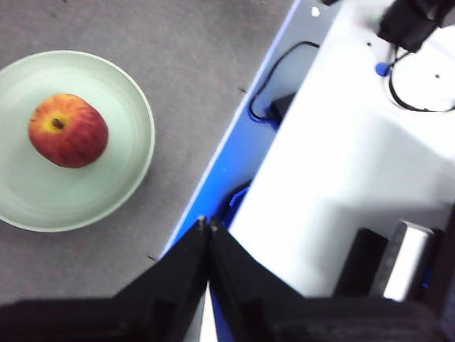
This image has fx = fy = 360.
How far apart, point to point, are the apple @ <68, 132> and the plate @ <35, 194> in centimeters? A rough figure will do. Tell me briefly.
~9cm

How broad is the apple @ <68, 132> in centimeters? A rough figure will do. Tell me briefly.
Something like 8cm.

